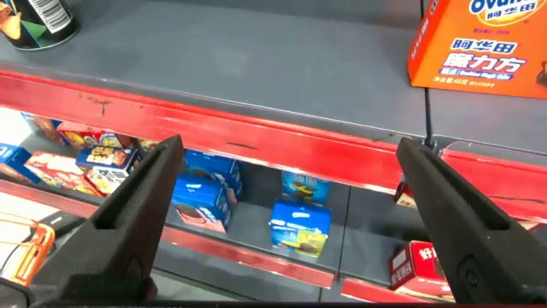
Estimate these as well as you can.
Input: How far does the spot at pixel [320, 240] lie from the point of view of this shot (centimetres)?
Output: 51 centimetres
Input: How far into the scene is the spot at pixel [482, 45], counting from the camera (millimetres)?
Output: 188 millimetres
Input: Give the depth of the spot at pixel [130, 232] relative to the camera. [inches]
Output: 3 inches
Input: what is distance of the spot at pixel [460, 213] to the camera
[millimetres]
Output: 81 millimetres
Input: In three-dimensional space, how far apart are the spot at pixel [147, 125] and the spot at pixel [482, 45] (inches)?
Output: 11 inches
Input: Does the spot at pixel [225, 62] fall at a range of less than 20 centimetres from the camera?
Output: no
